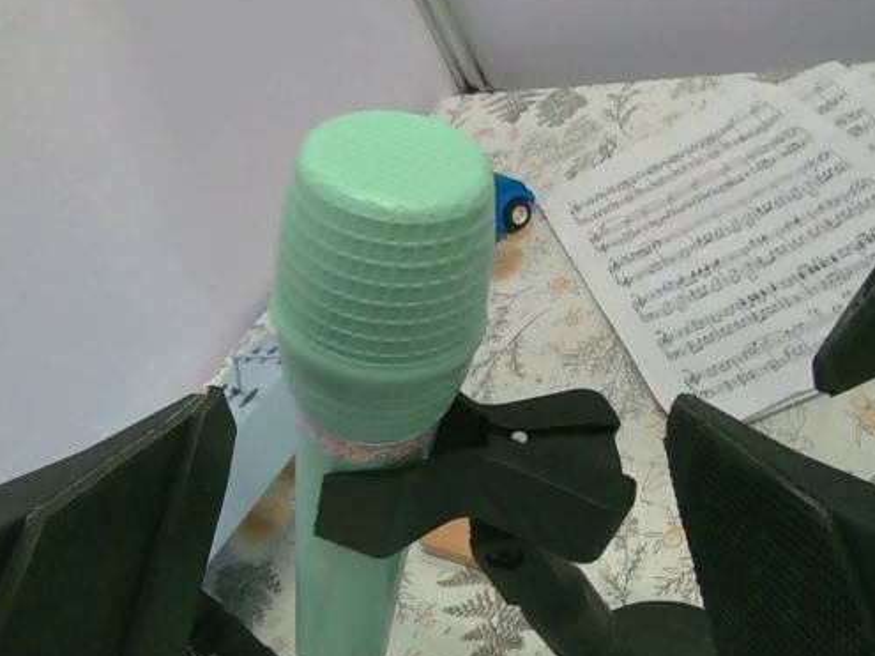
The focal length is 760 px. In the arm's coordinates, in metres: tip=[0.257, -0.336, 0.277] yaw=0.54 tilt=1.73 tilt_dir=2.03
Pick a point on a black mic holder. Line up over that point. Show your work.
Black mic holder: at (520, 471)
Where the gripper would land: (443, 402)
Error right in the image ≈ -0.002 m
Error up in the image ≈ 0.015 m (measured in the arm's xy plane; from this camera angle, the point appears below the landing spot)
Image right, in the arm's axes = (cos(yaw), sin(yaw)) = (cos(0.54), sin(0.54)) = (0.858, 0.514)
Image up, in the arm's axes = (-sin(yaw), cos(yaw)) = (-0.514, 0.858)
Move = error right × image right + error up × image up = -0.002 × (0.858, 0.514) + 0.015 × (-0.514, 0.858) = (-0.009, 0.012) m
Goal = tip + move = (0.257, -0.336) + (-0.009, 0.012) = (0.248, -0.324) m
Distance to move = √((-0.009)² + 0.012²) = 0.015 m
Lined up before the move (within 0.02 m)? 0.015 < 0.02, so yes
